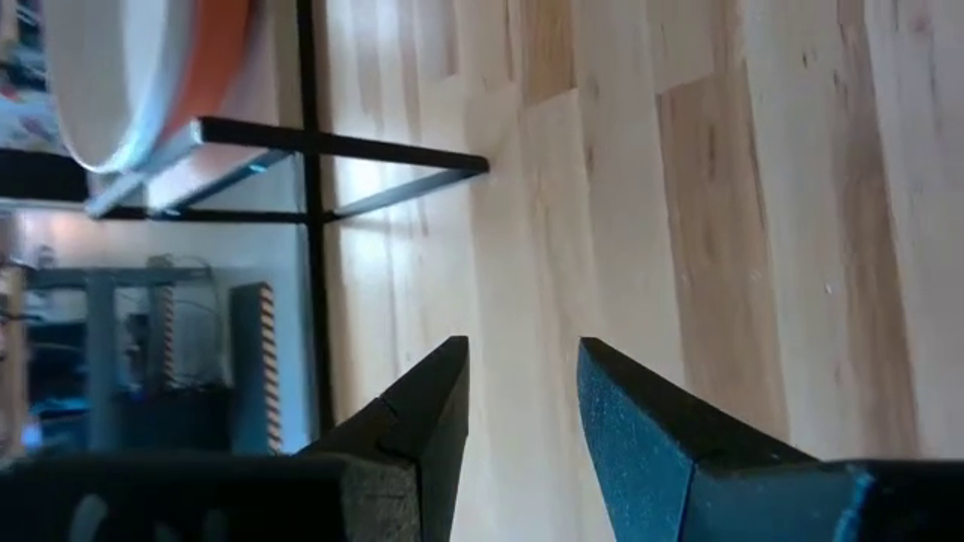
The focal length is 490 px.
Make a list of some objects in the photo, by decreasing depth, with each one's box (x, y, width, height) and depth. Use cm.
1. white and orange bowl: [44, 0, 206, 173]; 26.3 cm
2. black metal rack: [84, 0, 406, 434]; 22.7 cm

